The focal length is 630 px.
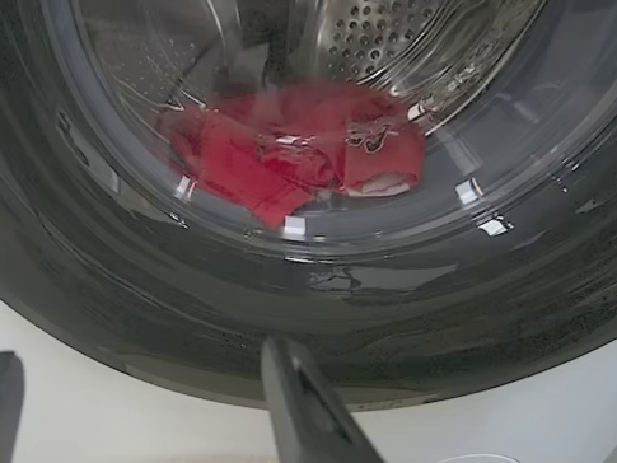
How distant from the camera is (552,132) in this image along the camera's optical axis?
372mm

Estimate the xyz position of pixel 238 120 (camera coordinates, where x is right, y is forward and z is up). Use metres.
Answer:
(-0.042, 0.381, 0.067)

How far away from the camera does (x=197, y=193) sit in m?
0.364

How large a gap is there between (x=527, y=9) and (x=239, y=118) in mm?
161

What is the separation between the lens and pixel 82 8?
28.9 cm

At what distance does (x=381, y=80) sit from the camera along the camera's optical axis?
1.273 feet

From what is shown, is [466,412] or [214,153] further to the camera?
[466,412]

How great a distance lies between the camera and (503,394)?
47.2cm

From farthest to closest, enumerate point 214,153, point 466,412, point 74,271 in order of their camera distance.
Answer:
point 466,412 > point 214,153 > point 74,271

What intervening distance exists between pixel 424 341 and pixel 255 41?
193mm

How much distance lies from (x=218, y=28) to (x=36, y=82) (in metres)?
0.112

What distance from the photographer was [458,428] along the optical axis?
1.600 ft

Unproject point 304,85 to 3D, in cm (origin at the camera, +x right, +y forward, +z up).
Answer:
(-0.3, 38.0, 8.5)

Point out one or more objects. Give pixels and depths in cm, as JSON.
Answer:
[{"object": "steel drum", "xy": [386, 8], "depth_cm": 36.2}]

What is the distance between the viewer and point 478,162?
38.8 centimetres

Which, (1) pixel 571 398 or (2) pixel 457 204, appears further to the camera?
(1) pixel 571 398

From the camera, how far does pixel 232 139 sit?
0.385m

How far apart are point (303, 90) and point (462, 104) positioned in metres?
0.092
